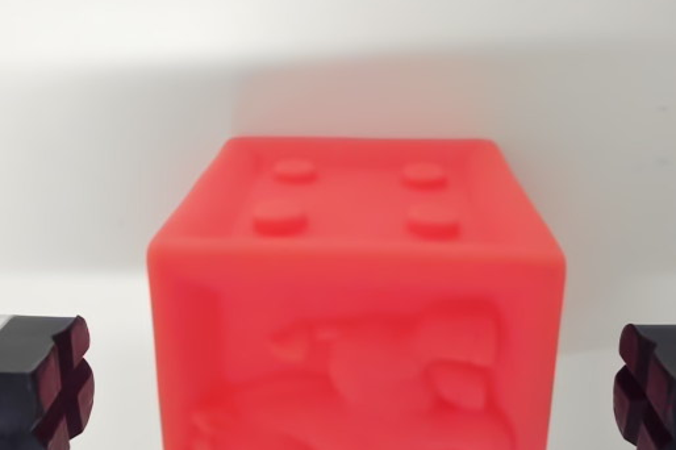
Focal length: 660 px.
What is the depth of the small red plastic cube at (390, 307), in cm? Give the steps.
True size ≈ 5.3 cm
Endpoints: (154, 307), (559, 307)
Size in the image = 559 - 154 = 405 px
Distance = focal length * true size / size in the image = 660 * 5.3 / 405 = 8.6 cm
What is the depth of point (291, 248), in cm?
8.8
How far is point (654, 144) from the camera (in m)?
0.133
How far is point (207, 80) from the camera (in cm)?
13.1
